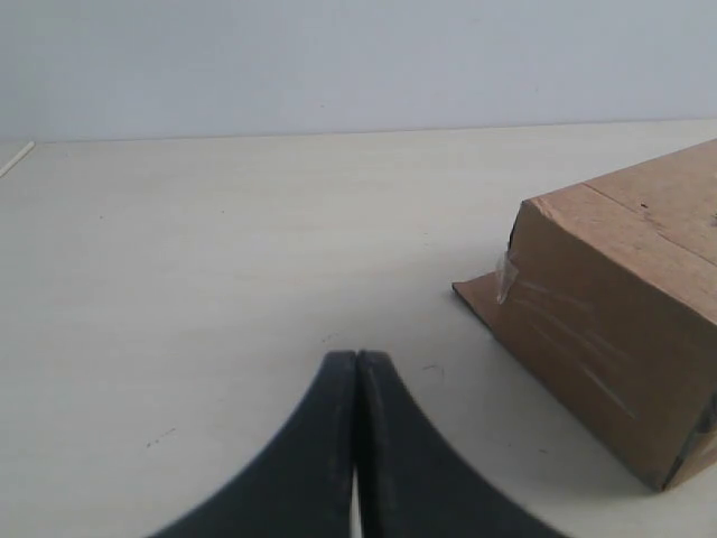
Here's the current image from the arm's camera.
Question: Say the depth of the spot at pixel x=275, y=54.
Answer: I'd estimate 576 mm.

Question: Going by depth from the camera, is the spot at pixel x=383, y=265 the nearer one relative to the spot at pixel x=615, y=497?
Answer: no

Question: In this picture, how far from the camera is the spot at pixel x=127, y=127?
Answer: It's roughly 614 mm from the lens.

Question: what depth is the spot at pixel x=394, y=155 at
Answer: About 587 mm from the camera.

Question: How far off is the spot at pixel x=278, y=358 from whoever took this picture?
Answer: Its depth is about 349 mm.

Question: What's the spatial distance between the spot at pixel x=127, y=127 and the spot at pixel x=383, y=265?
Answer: About 362 mm apart.

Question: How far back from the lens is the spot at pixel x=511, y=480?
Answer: 279 mm, roughly.

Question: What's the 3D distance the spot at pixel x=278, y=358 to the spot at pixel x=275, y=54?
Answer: approx 354 mm

